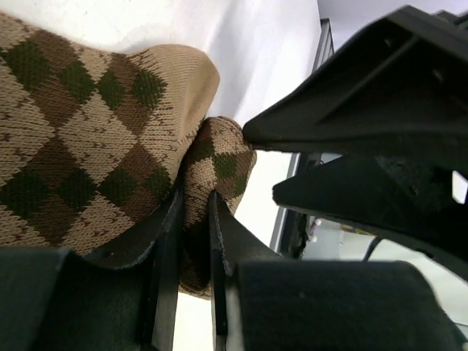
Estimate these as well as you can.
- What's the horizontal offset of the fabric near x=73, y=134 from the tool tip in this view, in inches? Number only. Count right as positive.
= -1.5
